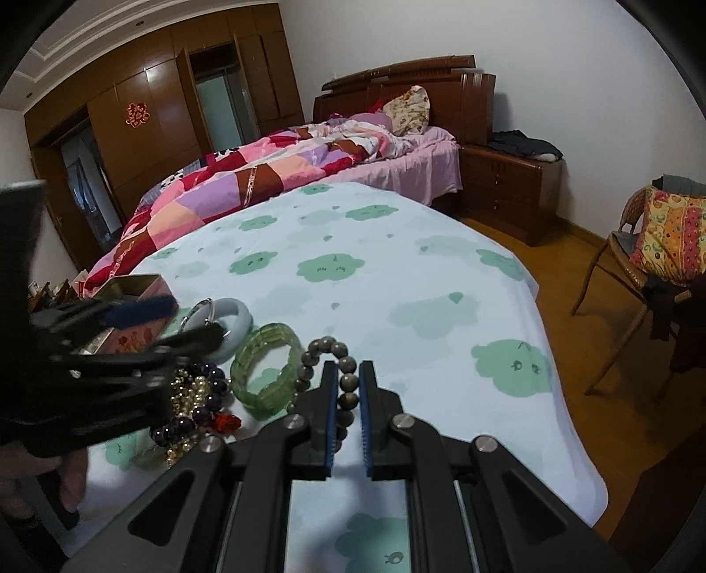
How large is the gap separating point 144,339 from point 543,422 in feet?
1.142

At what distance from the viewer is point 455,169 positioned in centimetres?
132.0

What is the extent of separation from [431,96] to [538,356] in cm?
183.2

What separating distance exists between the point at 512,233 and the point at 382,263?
139.7 centimetres

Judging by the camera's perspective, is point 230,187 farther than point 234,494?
Yes

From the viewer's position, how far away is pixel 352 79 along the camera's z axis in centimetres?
183.9

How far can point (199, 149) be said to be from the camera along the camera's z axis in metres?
2.541

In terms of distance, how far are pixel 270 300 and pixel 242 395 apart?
0.371 ft

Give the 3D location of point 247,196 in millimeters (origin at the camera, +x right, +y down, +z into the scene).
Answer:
(-376, -404, 944)

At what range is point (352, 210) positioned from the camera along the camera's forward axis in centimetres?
36.5

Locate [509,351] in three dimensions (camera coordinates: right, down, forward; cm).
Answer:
(10.8, 3.3, 15.1)

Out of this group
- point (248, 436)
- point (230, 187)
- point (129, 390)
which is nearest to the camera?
point (129, 390)

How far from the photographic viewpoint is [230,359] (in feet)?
0.682

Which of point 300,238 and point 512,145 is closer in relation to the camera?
point 300,238

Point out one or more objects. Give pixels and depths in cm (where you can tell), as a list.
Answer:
- bangle (230, 320)
- grey bead bracelet (329, 357)
- tin box (133, 287): 30.2 cm
- green bead bracelet (265, 366)

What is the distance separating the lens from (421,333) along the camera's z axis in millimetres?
184

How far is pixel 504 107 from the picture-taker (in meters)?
1.133

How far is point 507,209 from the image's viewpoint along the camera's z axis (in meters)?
1.218
